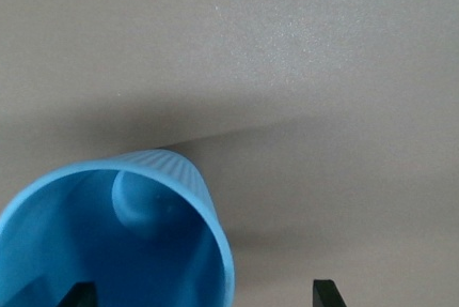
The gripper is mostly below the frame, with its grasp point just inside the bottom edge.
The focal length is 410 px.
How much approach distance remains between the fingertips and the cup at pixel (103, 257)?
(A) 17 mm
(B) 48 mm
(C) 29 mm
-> B
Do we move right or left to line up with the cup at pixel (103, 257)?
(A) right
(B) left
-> B
